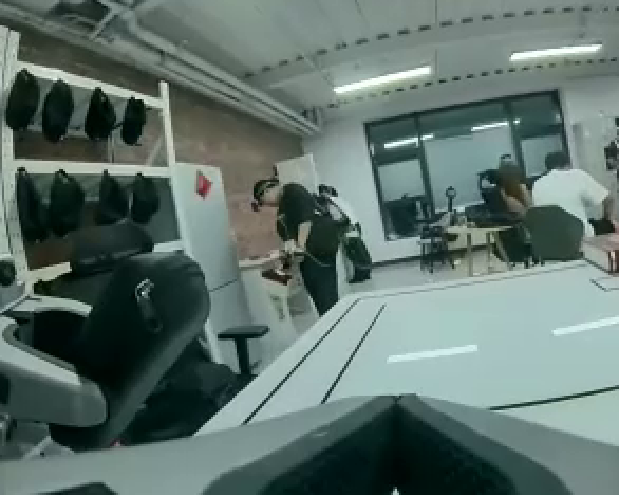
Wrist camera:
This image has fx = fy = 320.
The camera depth at the surface at (444, 117) is 13.0 feet.
The z-distance from the camera to the surface at (366, 199) is 14.9 feet.
The straight-line distance between the surface at (326, 89) and the surface at (366, 199) is 5.4 feet.
The z-distance from the camera to the surface at (592, 180) is 5.4 feet.
